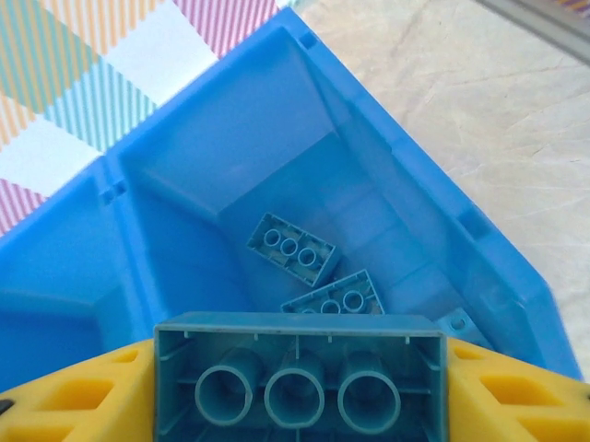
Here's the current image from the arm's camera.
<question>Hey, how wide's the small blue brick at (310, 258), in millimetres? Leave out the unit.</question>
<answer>32</answer>
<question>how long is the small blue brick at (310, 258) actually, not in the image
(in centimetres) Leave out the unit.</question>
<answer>6.8</answer>
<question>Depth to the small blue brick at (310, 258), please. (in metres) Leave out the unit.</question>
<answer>0.266</answer>
